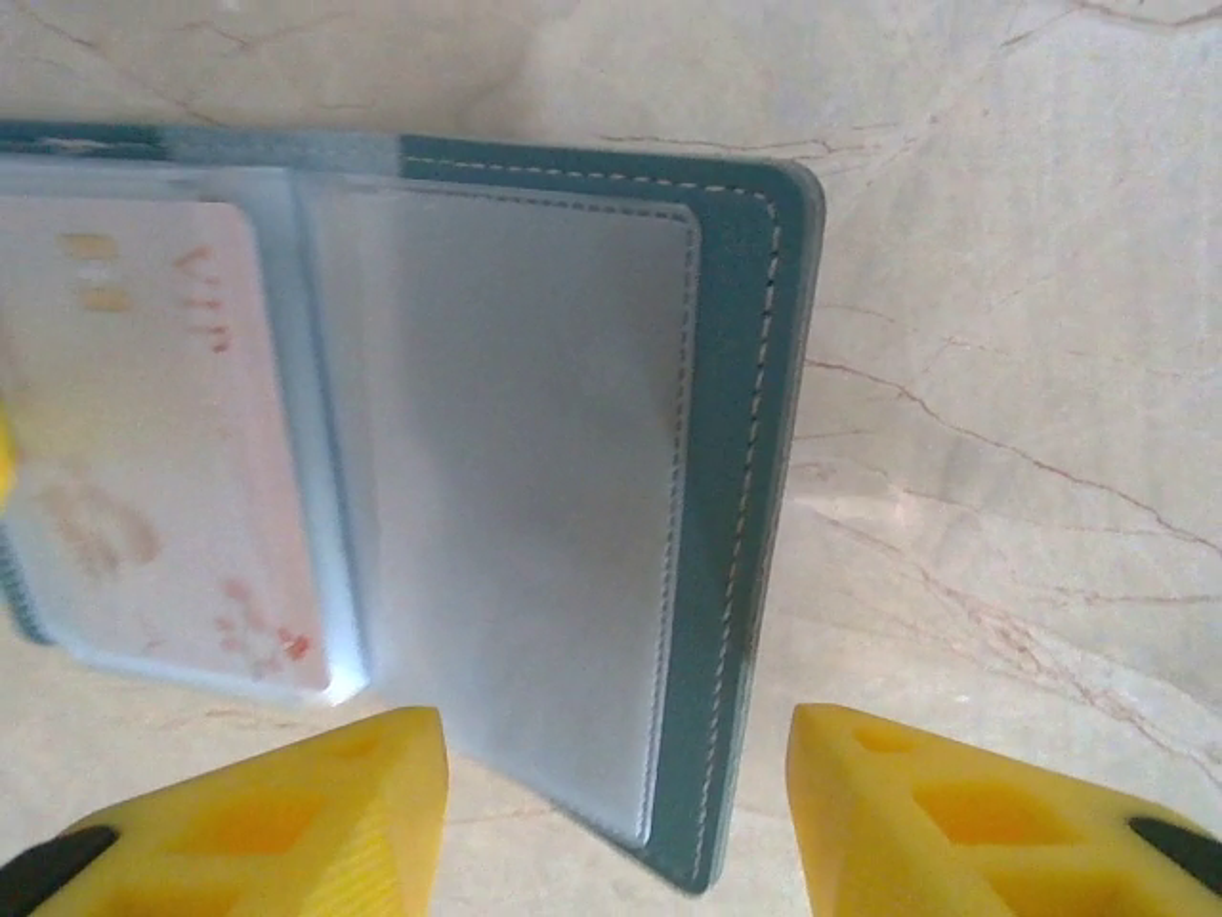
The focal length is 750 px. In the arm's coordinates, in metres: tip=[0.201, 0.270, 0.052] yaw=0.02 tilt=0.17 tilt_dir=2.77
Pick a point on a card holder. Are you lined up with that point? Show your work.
Card holder: at (537, 348)
Where the gripper would land: (625, 690)
Gap right in the image ≈ -0.013 m
Gap up in the image ≈ 0.044 m
Image right, in the arm's axes = (cos(yaw), sin(yaw)) = (cos(0.02), sin(0.02)) = (1.000, 0.020)
Image up, in the arm's axes = (-sin(yaw), cos(yaw)) = (-0.020, 1.000)
Move = gap right · image right + gap up · image up = -0.013 · (1.000, 0.020) + 0.044 · (-0.020, 1.000) = (-0.014, 0.044) m
Goal = tip + move = (0.201, 0.270) + (-0.014, 0.044) = (0.187, 0.314) m
Length of the move = √((-0.014)² + 0.044²) = 0.046 m
Lined up (within 0.02 m)? 0.046 ≥ 0.02, so no
